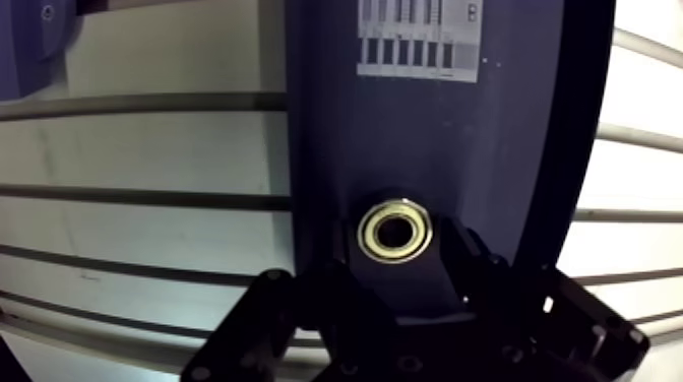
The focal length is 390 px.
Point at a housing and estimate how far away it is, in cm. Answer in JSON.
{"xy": [26, 47], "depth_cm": 13.0}
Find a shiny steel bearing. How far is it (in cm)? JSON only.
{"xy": [373, 233], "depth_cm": 17.3}
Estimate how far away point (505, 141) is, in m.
0.161
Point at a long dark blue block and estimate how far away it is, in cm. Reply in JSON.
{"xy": [437, 132], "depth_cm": 16.1}
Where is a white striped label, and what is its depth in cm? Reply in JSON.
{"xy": [417, 42], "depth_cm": 14.3}
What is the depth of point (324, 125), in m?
0.160
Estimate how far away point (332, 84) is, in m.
0.152
